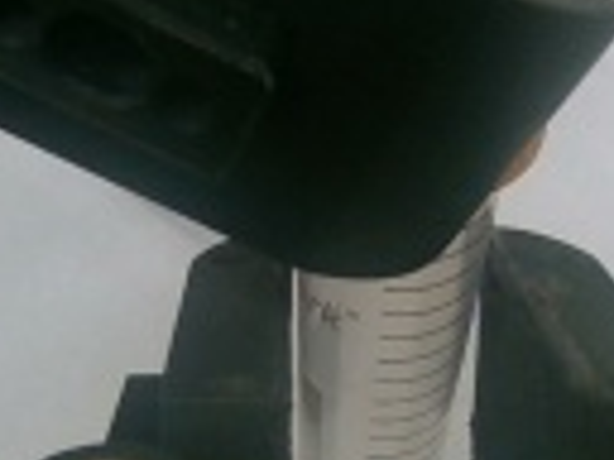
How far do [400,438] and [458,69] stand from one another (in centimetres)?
4.2

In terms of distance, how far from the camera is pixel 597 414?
75 millimetres

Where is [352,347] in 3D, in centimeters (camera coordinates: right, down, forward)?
(0.4, 1.0, 8.9)

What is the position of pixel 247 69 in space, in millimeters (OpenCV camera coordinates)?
(-4, -10, 66)

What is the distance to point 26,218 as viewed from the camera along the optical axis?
0.303m

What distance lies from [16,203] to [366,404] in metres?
0.234

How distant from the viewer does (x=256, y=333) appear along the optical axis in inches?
3.33

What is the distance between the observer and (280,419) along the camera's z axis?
76 mm

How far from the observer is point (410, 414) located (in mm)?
94

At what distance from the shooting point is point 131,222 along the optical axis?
0.990 ft

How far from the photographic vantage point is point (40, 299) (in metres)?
0.278

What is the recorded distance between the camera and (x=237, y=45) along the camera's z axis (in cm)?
6.5

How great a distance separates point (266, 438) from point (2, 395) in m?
0.194
